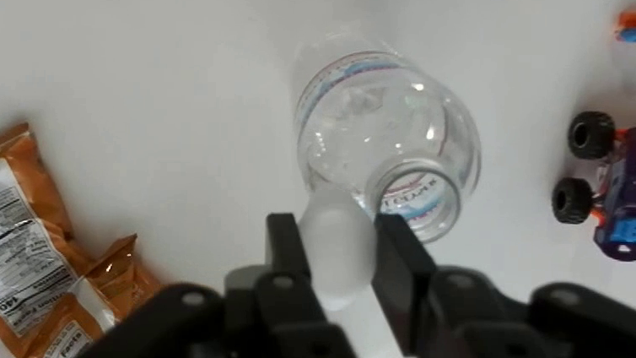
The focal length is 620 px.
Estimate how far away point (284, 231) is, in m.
0.154
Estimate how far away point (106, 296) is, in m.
0.368
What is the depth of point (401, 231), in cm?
15.4
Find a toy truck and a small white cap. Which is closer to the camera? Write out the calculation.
Toy truck: pixel (634, 180), depth ≈ 32.6 cm
Small white cap: pixel (336, 256), depth ≈ 16.6 cm
Depths: 16.6 < 32.6
Closer to the camera: small white cap
